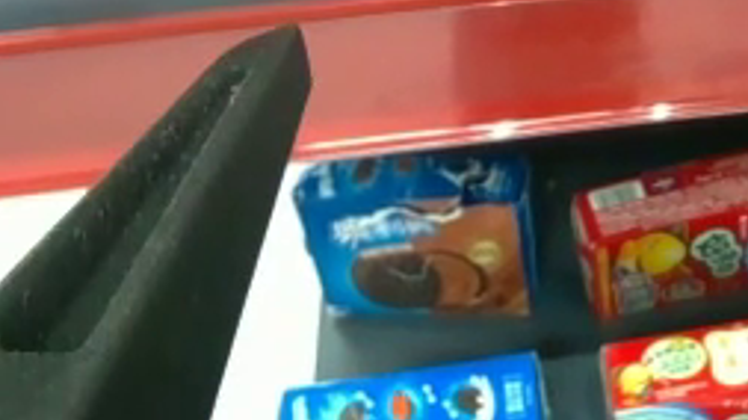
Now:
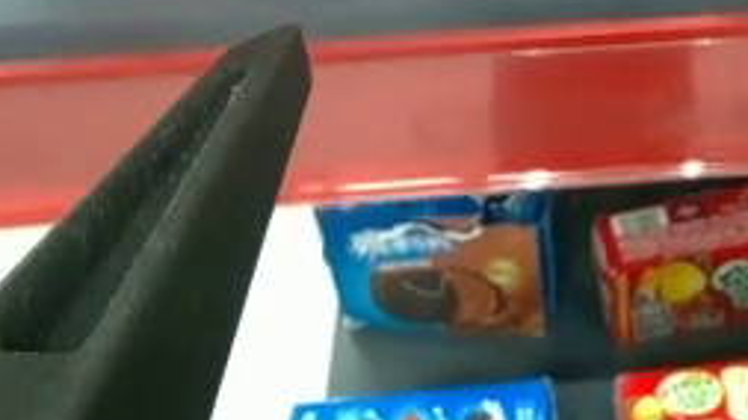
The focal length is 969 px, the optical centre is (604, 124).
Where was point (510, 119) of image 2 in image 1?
[485, 69]
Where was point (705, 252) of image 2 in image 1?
[682, 223]
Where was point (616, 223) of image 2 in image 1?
[594, 198]
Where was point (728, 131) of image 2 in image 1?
[696, 73]
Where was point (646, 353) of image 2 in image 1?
[629, 324]
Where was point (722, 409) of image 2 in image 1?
[707, 372]
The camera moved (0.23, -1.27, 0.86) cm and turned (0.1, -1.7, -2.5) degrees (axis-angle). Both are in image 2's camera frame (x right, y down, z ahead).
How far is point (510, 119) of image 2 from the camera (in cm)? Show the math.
Match in image 1: (485, 69)
Lens distortion: small
Corrected for the turn = (485, 69) rotated by (-0.1, 1.7, 2.5) degrees = (517, 66)
Parallax in y = 66 − 119 = -53 px
Pixels from centre = 66 − 124 = -58 px
Depth = (focal length × move down − pixels from centre × move ahead) ÷ parallax = (969 × (-1.27) − (-58) × 0.86) ÷ (-53) = (-1230.63 − (-49.88)) ÷ (-53) = -1180.75 ÷ (-53) = 22.3 cm
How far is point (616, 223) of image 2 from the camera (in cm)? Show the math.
Match in image 1: (594, 198)
Lens distortion: small
Corrected for the turn = (594, 198) rotated by (-0.1, 1.7, 2.5) degrees = (619, 200)
Parallax in y = 200 − 223 = -23 px
Pixels from centre = 200 − 124 = 76 px
Depth = (focal length × move down − pixels from centre × move ahead) ÷ parallax = (969 × (-1.27) − 76 × 0.86) ÷ (-23) = (-1230.63 − 65.36) ÷ (-23) = -1295.99 ÷ (-23) = 56.3 cm
